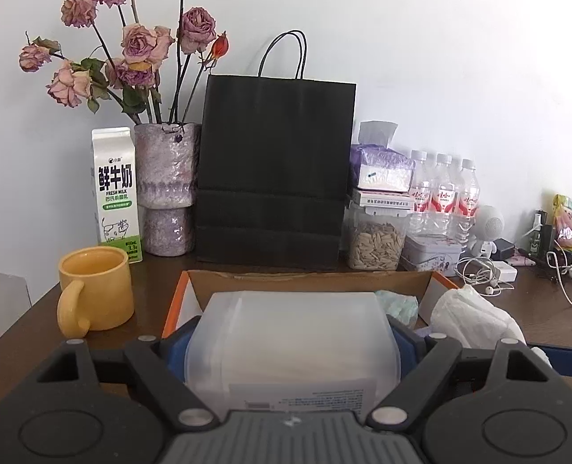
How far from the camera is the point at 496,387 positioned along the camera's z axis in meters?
0.06

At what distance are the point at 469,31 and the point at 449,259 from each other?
1.701 ft

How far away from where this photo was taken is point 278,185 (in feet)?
1.80

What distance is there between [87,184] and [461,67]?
864 millimetres

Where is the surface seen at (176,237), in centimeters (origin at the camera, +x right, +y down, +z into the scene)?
(-19.8, 1.0, 58.1)

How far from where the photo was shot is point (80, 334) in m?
0.30

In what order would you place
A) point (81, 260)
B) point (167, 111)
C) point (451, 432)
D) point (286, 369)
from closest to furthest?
point (451, 432)
point (286, 369)
point (81, 260)
point (167, 111)

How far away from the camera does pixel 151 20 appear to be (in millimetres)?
542

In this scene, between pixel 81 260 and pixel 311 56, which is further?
pixel 311 56

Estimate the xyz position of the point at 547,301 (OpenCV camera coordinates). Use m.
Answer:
(0.502, 0.131, 0.480)

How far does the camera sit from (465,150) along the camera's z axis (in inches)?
25.29

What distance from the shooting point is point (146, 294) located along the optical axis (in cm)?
44.5

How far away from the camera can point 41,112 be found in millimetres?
586

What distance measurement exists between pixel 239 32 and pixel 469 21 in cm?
51.2

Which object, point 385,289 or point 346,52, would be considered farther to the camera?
point 346,52

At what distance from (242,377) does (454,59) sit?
0.75 metres

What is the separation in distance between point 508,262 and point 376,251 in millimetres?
372

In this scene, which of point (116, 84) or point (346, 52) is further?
point (346, 52)

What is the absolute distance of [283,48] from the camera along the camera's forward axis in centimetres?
57.0

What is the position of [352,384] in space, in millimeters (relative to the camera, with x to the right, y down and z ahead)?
(21, 48, 95)

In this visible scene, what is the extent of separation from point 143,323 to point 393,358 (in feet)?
1.16

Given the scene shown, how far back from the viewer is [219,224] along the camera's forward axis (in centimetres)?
56.8

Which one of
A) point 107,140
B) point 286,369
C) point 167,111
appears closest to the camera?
point 286,369
